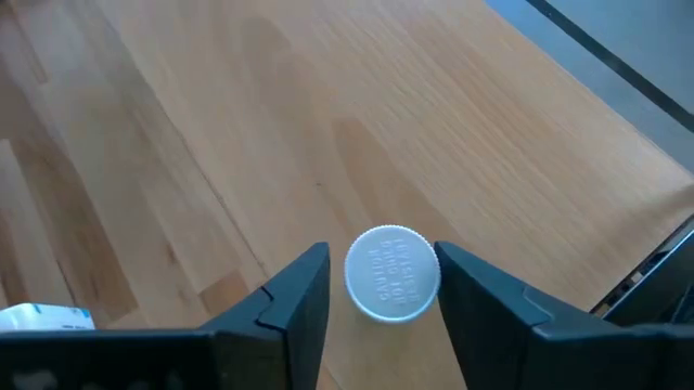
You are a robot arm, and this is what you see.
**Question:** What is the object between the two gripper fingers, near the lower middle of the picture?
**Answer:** A round white cap with raised lettering

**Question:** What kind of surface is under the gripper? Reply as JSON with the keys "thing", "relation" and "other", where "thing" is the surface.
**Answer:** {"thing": "wooden surface", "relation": "under", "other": "gripper"}

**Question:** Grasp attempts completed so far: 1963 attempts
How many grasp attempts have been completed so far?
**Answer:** 1963 attempts

**Question:** Estimate the distance from the camera to the white-capped bottle seen at (390, 272). Use m. Reply in plain English.
**Answer:** The white-capped bottle seen at (390, 272) sits about 0.097 meters away.

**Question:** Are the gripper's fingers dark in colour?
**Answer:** Yes, the gripper's fingers are black.

